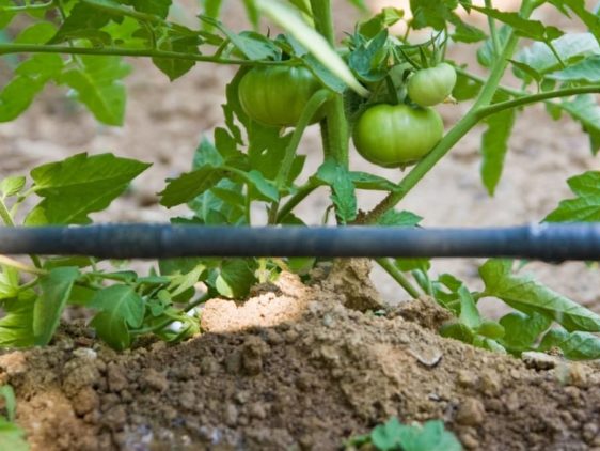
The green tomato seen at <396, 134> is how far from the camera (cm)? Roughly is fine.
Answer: 85 centimetres, roughly.
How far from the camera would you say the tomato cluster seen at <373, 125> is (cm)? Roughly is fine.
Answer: About 86 centimetres.
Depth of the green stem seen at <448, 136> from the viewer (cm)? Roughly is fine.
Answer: Roughly 88 centimetres from the viewpoint.
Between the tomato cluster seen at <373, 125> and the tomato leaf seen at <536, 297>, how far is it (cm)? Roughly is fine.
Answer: approx 15 centimetres
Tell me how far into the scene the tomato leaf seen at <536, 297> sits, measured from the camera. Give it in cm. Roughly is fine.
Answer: Depth: 89 centimetres.
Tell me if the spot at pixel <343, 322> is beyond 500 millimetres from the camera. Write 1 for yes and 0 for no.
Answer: 1
